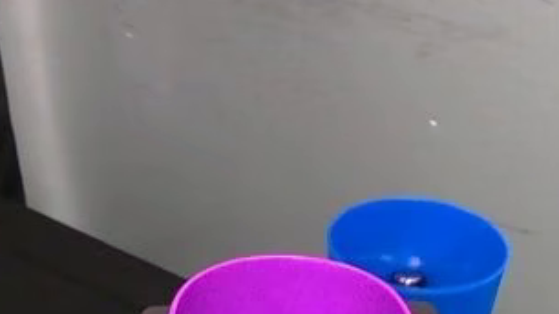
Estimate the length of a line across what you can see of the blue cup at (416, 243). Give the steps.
Real span ~ 6.2 cm
Edge pixels: (368, 200), (491, 311)
Span in the image = sqrt((491 - 368)**2 + (311 - 200)**2) = 166 px
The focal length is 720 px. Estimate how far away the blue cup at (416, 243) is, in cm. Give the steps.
Depth = focal length * real span / span in the image = 720 * 6.2 / 166 = 26.9 cm
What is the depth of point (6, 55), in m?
1.031
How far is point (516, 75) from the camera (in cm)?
63.5
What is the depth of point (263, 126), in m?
0.824
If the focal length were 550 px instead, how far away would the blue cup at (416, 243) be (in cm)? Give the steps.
Depth = focal length * real span / span in the image = 550 * 6.2 / 166 = 20.5 cm
